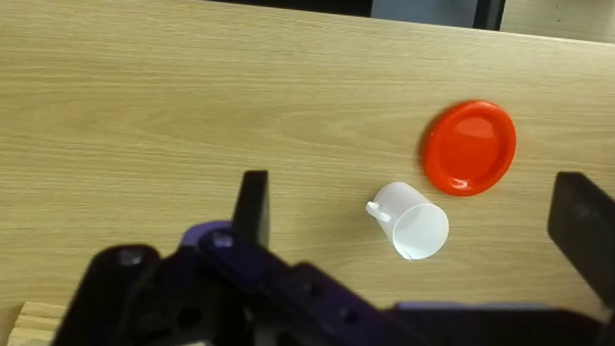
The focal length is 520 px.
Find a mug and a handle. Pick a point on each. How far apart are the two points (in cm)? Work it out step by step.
Mug: pixel (410, 222), depth ≈ 62.6 cm
Handle: pixel (377, 212), depth ≈ 64.0 cm
Offset across the image ≈ 3.9 cm
Depth offset = 64.0 - 62.6 = 1.4 cm
Total distance = √(offset across the image² + depth offset²) = √(3.9² + 1.4²) = 4.1 cm
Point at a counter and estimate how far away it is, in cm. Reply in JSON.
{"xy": [181, 96], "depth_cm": 60.6}
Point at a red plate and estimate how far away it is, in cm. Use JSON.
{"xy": [472, 147], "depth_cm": 70.3}
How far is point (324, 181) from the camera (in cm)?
67.2
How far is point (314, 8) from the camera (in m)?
1.35
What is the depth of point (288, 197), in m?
0.67
